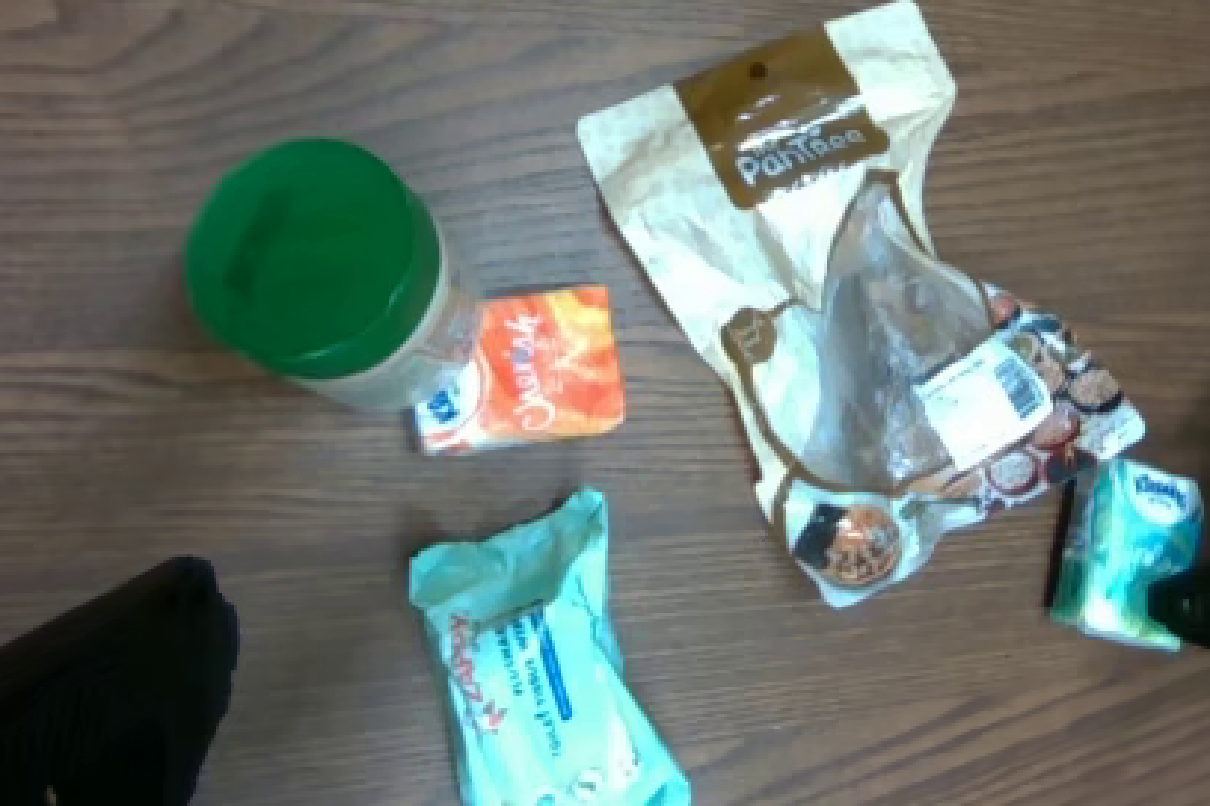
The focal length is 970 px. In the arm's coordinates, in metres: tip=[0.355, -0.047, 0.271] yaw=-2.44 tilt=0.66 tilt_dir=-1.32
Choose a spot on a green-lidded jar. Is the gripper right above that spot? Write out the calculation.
Green-lidded jar: at (324, 277)
Spot straight below the gripper: (459, 458)
Offset right in the image ~ -0.045 m
Offset up in the image ~ 0.054 m
Image right, in the arm's axes = (cos(yaw), sin(yaw)) = (cos(-2.44), sin(-2.44)) = (-0.764, -0.645)
Image up, in the arm's axes = (-sin(yaw), cos(yaw)) = (0.645, -0.764)
Move = offset right * image right + offset up * image up = -0.045 * (-0.764, -0.645) + 0.054 * (0.645, -0.764) = (0.069, -0.012) m
Target = tip + move = (0.355, -0.047) + (0.069, -0.012) = (0.424, -0.059) m
Length of the move = sqrt(0.069**2 + (-0.012)**2) = 0.070 m
Lined up (within 0.02 m)? 0.070 >= 0.02, so no
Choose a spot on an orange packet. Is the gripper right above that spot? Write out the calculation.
Orange packet: at (535, 392)
Spot straight below the gripper: (459, 458)
Offset right in the image ~ 0.024 m
Offset up in the image ~ 0.024 m
Image right, in the arm's axes = (cos(yaw), sin(yaw)) = (cos(-2.44), sin(-2.44)) = (-0.764, -0.645)
Image up, in the arm's axes = (-sin(yaw), cos(yaw)) = (0.645, -0.764)
Move = offset right * image right + offset up * image up = 0.024 * (-0.764, -0.645) + 0.024 * (0.645, -0.764) = (-0.003, -0.034) m
Target = tip + move = (0.355, -0.047) + (-0.003, -0.034) = (0.352, -0.081) m
Length of the move = sqrt((-0.003)**2 + (-0.034)**2) = 0.034 m
Lined up (within 0.02 m)? 0.034 >= 0.02, so no
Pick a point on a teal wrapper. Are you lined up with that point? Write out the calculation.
Teal wrapper: at (556, 736)
Spot straight below the gripper: (459, 458)
Offset right in the image ~ 0.036 m
Offset up in the image ~ -0.094 m
Image right, in the arm's axes = (cos(yaw), sin(yaw)) = (cos(-2.44), sin(-2.44)) = (-0.764, -0.645)
Image up, in the arm's axes = (-sin(yaw), cos(yaw)) = (0.645, -0.764)
Move = offset right * image right + offset up * image up = 0.036 * (-0.764, -0.645) + (-0.094) * (0.645, -0.764) = (-0.088, 0.049) m
Target = tip + move = (0.355, -0.047) + (-0.088, 0.049) = (0.267, 0.002) m
Length of the move = sqrt((-0.088)**2 + 0.049**2) = 0.101 m
Lined up (within 0.02 m)? 0.101 >= 0.02, so no
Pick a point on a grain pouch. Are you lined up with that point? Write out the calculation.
Grain pouch: at (929, 404)
Spot straight below the gripper: (459, 458)
Offset right in the image ~ 0.176 m
Offset up in the image ~ 0.021 m
Image right, in the arm's axes = (cos(yaw), sin(yaw)) = (cos(-2.44), sin(-2.44)) = (-0.764, -0.645)
Image up, in the arm's axes = (-sin(yaw), cos(yaw)) = (0.645, -0.764)
Move = offset right * image right + offset up * image up = 0.176 * (-0.764, -0.645) + 0.021 * (0.645, -0.764) = (-0.121, -0.130) m
Target = tip + move = (0.355, -0.047) + (-0.121, -0.130) = (0.234, -0.177) m
Length of the move = sqrt((-0.121)**2 + (-0.130)**2) = 0.178 m
Lined up (within 0.02 m)? 0.178 >= 0.02, so no
